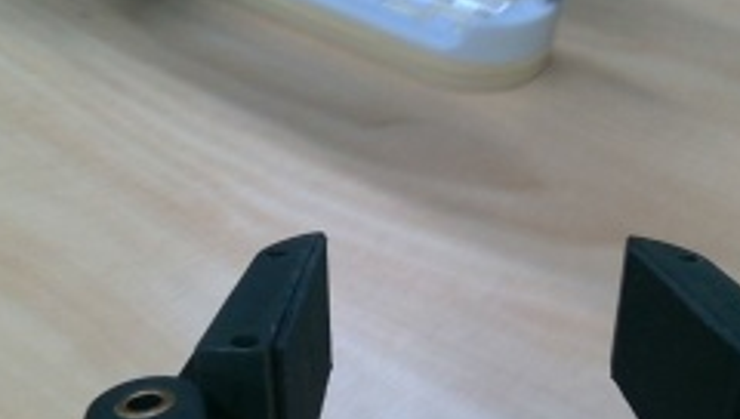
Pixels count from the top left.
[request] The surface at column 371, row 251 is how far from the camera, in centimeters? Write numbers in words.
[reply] Nineteen centimetres.
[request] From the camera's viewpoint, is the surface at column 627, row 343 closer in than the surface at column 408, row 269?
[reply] Yes.
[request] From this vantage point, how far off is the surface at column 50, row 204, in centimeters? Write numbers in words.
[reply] Twenty centimetres.
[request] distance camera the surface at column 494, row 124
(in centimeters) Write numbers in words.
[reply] Twenty-three centimetres.
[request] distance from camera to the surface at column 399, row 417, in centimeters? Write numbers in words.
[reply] Fifteen centimetres.
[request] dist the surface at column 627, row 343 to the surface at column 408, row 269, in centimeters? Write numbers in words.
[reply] Nine centimetres.
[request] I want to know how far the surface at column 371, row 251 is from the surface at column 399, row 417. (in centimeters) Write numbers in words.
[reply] Five centimetres.
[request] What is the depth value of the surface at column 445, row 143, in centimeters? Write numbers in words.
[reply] Twenty-two centimetres.
